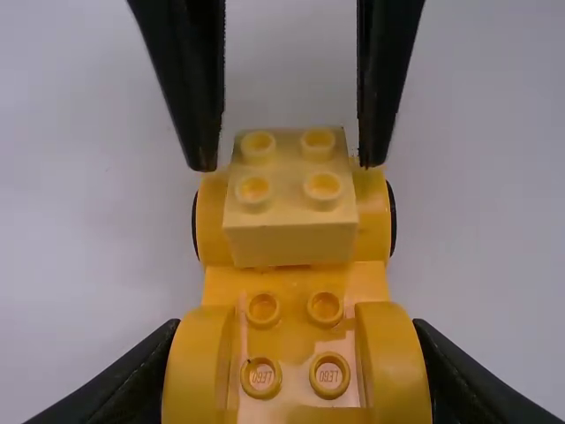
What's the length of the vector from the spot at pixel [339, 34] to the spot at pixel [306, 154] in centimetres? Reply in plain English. They're about 14.9 cm apart.
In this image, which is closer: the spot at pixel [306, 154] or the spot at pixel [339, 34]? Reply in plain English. The spot at pixel [306, 154] is nearer.
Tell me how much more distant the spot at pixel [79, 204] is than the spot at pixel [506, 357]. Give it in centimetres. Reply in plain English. Depth difference is 4.7 cm.
